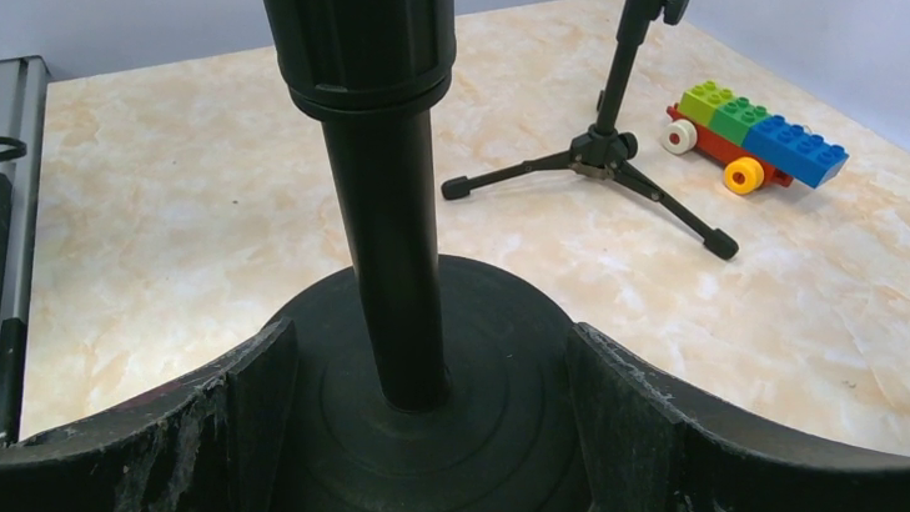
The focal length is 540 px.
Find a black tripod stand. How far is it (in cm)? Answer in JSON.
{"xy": [602, 152], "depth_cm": 41.2}
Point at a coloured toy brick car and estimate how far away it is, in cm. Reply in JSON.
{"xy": [767, 150], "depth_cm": 41.6}
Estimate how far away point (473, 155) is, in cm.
46.0
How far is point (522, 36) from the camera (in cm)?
61.8
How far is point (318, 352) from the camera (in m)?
0.144
